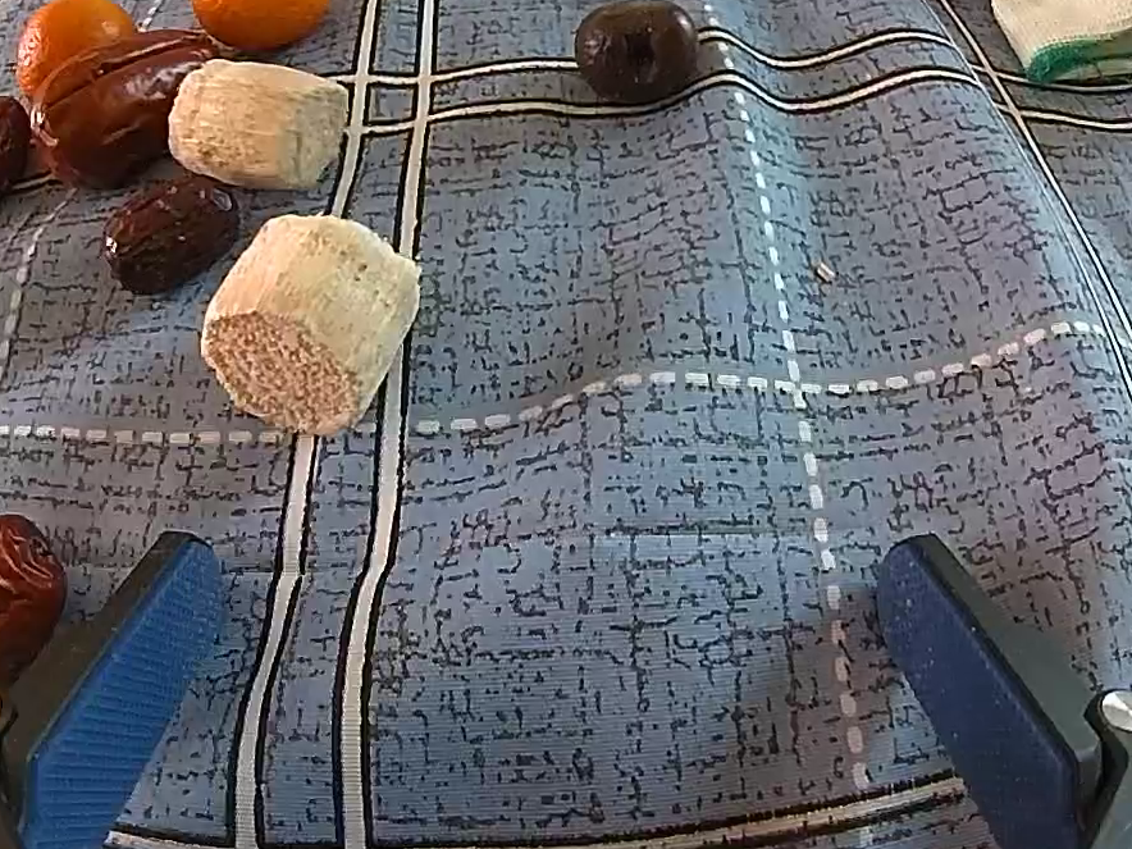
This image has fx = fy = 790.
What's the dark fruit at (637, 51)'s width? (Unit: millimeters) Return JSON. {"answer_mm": 27}
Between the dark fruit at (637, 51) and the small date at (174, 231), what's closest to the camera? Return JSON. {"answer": "small date"}
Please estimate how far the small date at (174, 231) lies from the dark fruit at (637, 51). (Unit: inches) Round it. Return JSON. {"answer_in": 4}
